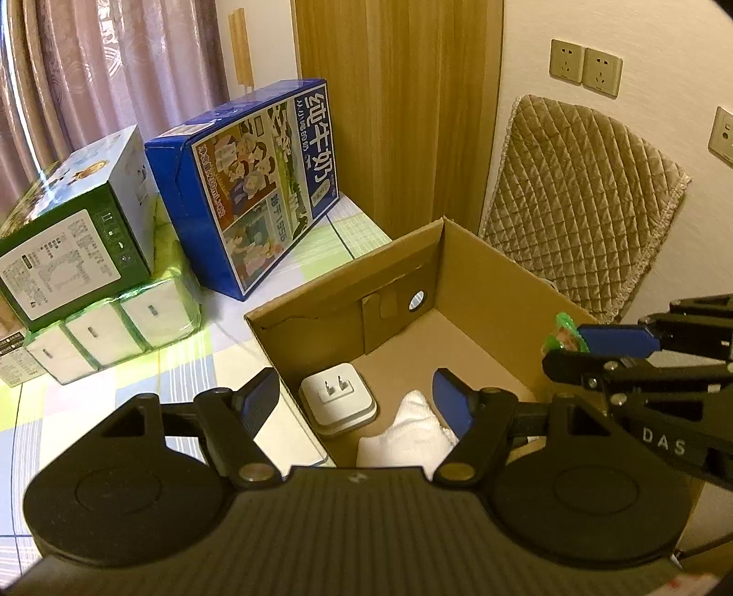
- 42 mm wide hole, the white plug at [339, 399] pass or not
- nope
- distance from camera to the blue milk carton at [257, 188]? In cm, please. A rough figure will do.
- approx. 40 cm
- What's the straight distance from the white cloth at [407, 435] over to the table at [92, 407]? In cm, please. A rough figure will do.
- approx. 38 cm
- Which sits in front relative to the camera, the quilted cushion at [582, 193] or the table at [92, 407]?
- the table
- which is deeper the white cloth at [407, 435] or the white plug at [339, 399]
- the white plug
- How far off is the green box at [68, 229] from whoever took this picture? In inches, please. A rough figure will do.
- approx. 10 in
